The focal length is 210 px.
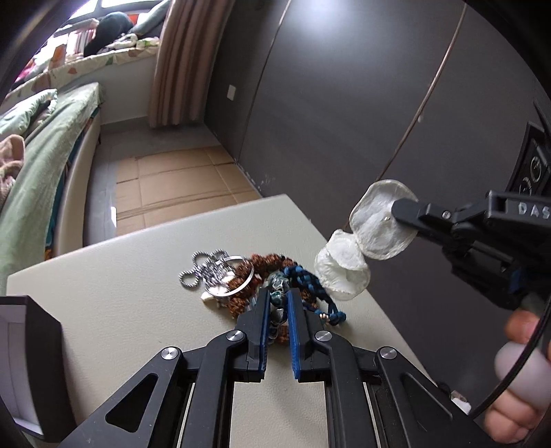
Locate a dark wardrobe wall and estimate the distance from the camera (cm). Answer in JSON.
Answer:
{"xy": [344, 103], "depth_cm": 52.3}

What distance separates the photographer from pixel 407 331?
0.530 metres

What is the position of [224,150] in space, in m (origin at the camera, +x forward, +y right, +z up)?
(1.209, -0.328, 0.552)

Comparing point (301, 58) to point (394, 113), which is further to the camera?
point (301, 58)

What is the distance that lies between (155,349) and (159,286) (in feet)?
0.200

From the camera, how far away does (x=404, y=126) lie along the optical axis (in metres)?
0.411

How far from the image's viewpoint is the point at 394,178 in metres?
0.482

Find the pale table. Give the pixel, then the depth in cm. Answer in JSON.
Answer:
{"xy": [120, 310], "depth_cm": 14.6}

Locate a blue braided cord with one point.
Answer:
(306,275)

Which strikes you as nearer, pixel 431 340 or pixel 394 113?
pixel 394 113

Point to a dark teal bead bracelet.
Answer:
(279, 299)

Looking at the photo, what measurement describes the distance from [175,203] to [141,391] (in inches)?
35.20

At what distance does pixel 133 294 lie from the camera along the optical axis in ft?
0.526

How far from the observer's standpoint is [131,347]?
0.427ft

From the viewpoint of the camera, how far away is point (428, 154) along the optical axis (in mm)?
385

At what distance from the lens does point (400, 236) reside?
129mm

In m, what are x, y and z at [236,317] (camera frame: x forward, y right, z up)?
(0.168, -0.034, -0.065)

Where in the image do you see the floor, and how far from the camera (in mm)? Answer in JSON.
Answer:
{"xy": [179, 186], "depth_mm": 900}

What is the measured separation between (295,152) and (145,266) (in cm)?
70.2

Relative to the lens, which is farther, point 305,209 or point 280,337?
point 305,209

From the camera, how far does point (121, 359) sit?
0.391ft

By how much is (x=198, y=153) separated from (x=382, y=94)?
1.028 metres
